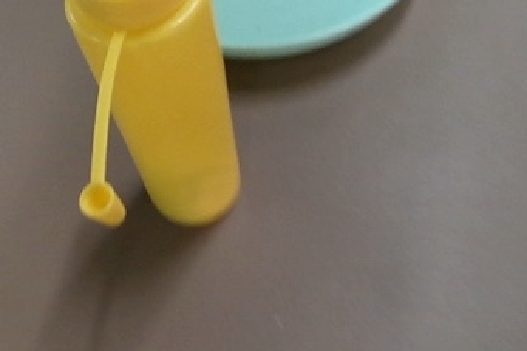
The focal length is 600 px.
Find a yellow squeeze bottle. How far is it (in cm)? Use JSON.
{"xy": [149, 88], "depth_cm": 19.8}
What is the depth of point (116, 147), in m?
0.331
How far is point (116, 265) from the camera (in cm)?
29.9
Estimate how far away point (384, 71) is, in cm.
32.2
